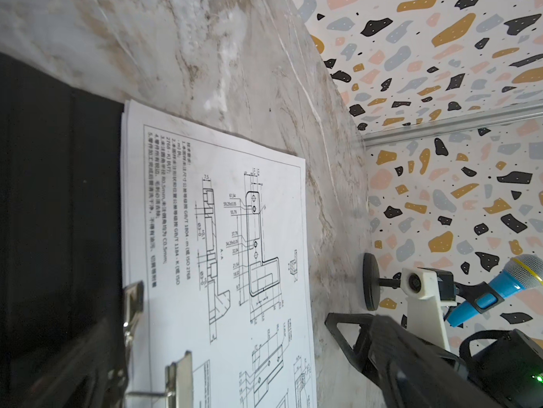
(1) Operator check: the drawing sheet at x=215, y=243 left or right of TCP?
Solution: left
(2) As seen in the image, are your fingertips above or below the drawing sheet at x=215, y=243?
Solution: Below.
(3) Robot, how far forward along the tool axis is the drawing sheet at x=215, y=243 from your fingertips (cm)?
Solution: About 6.4 centimetres.
